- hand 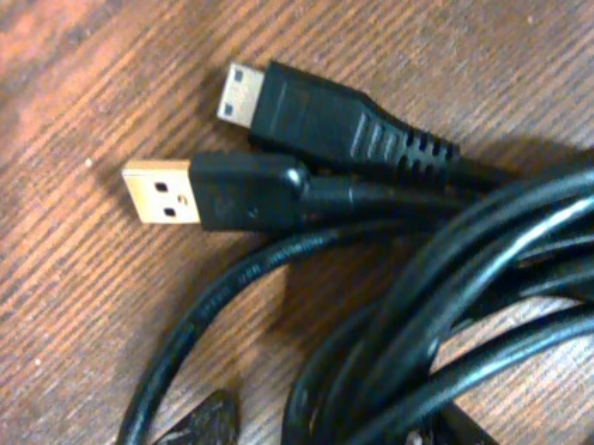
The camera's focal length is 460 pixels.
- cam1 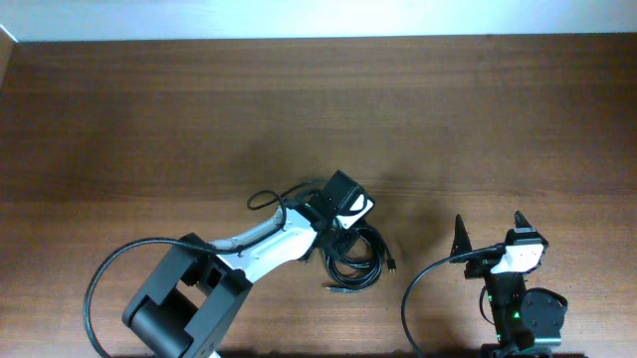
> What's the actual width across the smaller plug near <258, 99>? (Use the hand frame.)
1.5 centimeters, roughly.
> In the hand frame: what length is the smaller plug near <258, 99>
It's 5.0 centimeters long.
